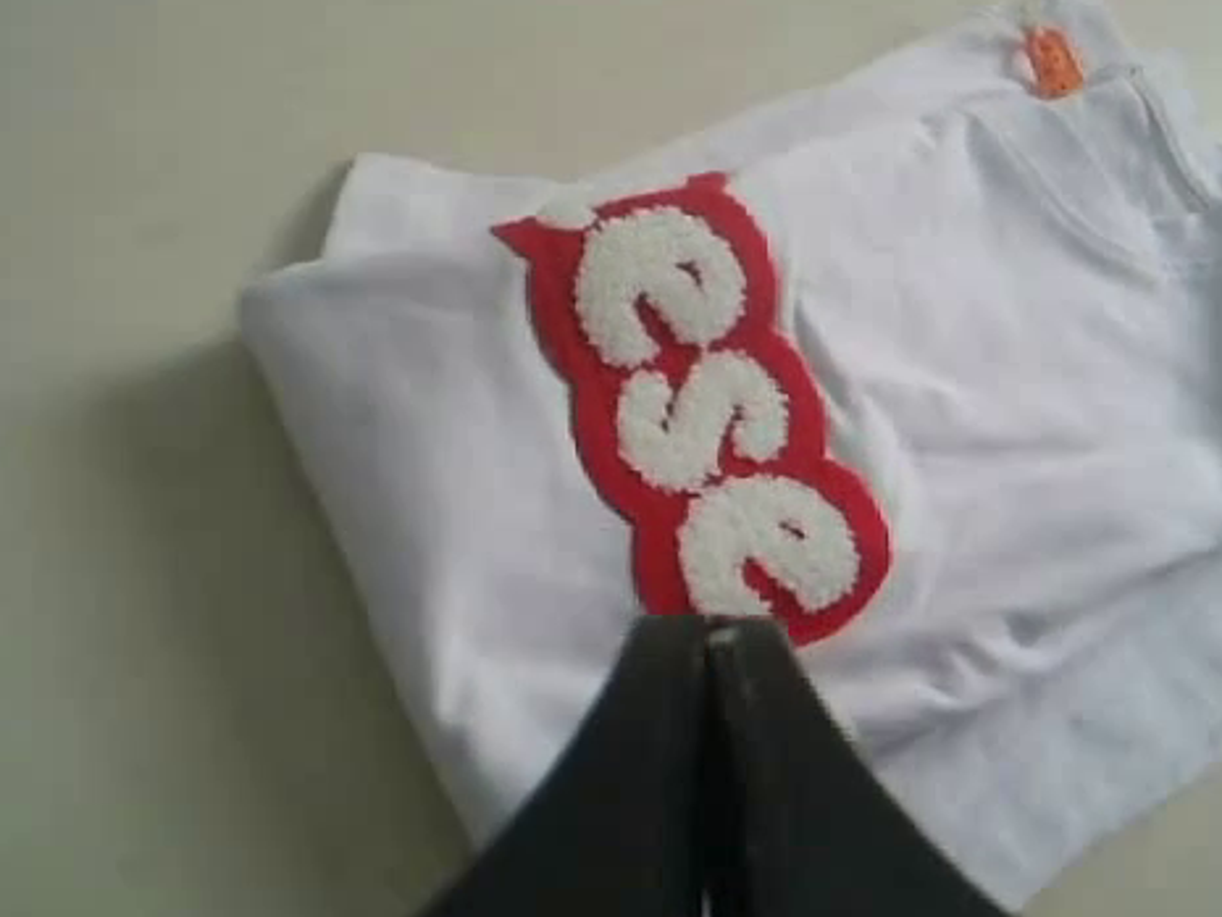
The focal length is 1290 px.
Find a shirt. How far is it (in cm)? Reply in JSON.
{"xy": [1047, 400], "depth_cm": 37.9}
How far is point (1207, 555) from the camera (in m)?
0.380
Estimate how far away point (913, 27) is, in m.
0.457
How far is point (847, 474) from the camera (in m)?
0.340
